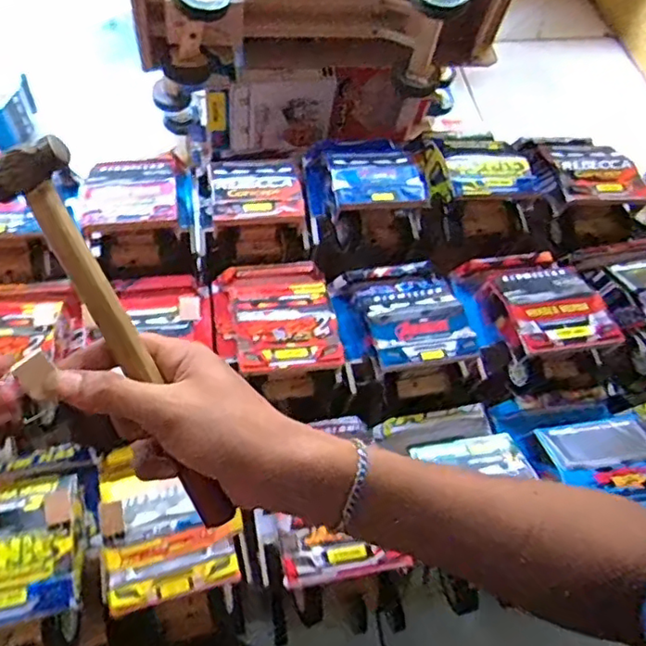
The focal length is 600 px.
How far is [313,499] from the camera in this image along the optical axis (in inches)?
13.27

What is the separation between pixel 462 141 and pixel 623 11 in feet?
2.520

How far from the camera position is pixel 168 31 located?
652 mm

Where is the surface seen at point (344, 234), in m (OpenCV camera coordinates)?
(0.023, -0.104, 0.694)

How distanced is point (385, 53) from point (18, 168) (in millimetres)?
534

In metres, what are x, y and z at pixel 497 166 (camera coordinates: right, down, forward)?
(0.198, -0.181, 0.697)

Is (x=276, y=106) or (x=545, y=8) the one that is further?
(x=545, y=8)

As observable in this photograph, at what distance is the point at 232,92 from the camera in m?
0.745

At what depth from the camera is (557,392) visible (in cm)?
65.7

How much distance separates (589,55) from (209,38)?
0.937 m

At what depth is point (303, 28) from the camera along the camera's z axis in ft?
2.272

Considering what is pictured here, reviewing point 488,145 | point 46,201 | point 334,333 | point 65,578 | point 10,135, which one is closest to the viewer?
point 46,201

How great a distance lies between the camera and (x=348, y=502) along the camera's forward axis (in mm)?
340

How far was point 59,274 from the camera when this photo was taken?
2.119ft

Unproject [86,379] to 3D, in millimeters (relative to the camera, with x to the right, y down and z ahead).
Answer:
(-128, 30, 320)

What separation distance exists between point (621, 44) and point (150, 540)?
1309 mm

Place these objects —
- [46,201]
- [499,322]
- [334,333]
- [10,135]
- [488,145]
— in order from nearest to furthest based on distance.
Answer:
1. [46,201]
2. [334,333]
3. [499,322]
4. [488,145]
5. [10,135]

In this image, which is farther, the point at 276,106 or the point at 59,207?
the point at 276,106

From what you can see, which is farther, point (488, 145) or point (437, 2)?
point (488, 145)

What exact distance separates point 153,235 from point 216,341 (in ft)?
0.452

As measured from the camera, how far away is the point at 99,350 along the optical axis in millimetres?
338

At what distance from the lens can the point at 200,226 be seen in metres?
0.728

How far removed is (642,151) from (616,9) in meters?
0.302
